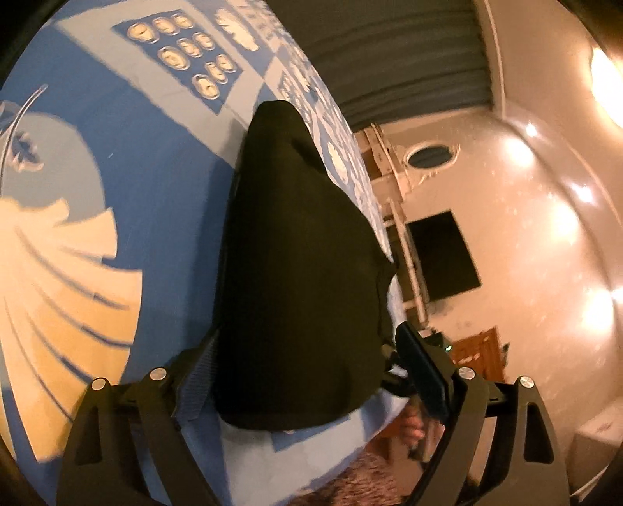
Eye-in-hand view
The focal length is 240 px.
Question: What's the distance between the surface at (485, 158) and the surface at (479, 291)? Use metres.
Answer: approx. 1.75 metres

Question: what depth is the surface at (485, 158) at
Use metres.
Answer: approx. 2.19 metres

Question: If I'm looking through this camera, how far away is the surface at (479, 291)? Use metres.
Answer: approx. 1.75 metres

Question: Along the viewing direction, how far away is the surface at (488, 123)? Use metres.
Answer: approx. 2.31 metres

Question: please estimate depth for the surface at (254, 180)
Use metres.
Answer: approx. 0.14 metres

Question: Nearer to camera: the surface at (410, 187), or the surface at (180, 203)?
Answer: the surface at (180, 203)

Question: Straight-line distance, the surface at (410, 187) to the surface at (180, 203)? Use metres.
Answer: approx. 2.86 metres

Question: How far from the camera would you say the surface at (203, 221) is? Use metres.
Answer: approx. 0.14 metres

